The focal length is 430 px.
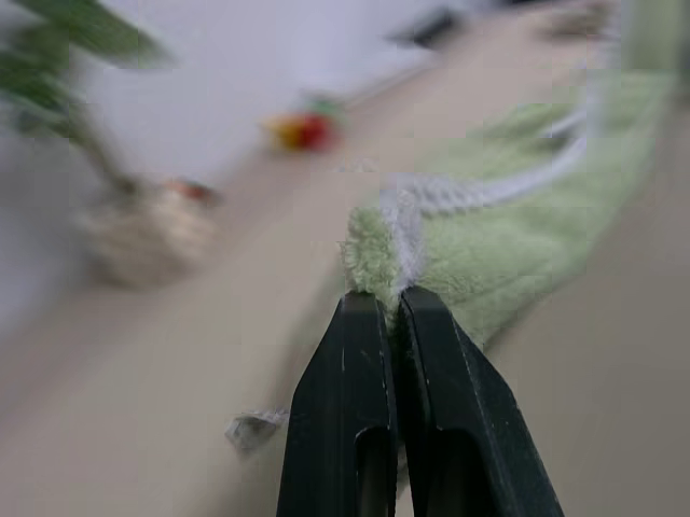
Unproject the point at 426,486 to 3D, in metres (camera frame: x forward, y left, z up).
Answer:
(0.063, -0.012, -0.034)

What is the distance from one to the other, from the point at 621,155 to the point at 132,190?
1.335ft

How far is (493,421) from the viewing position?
6.1 cm

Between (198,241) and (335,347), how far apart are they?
15.88 inches

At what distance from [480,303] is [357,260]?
0.043 m

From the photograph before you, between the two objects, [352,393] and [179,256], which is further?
[179,256]

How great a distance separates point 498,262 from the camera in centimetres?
12.1

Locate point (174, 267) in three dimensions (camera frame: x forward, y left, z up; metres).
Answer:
(0.417, 0.169, -0.006)

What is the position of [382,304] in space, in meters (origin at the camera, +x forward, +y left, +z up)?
(0.083, -0.007, -0.008)

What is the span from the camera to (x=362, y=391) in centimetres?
6.2

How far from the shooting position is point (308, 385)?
0.219 feet

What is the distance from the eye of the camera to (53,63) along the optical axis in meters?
0.314

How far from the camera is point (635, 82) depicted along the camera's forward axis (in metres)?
0.259

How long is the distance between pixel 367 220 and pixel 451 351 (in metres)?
0.039

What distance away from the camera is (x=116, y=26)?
1.140 ft

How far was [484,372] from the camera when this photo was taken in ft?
0.221

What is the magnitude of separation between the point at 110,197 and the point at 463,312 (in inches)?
16.29

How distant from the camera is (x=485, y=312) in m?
0.116
